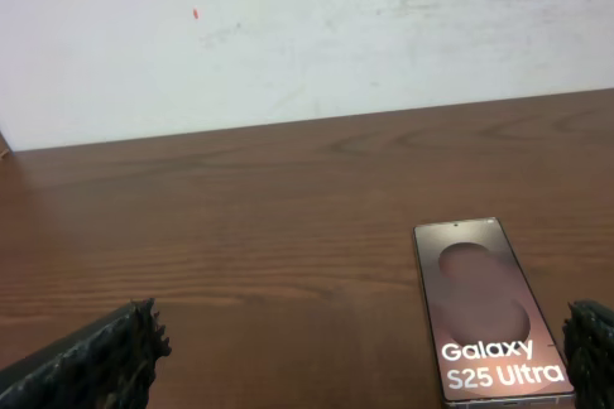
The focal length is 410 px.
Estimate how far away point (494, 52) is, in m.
0.572
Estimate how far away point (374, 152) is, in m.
0.515
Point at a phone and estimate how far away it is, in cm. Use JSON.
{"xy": [498, 359], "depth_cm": 25.3}
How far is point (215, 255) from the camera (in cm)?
37.9
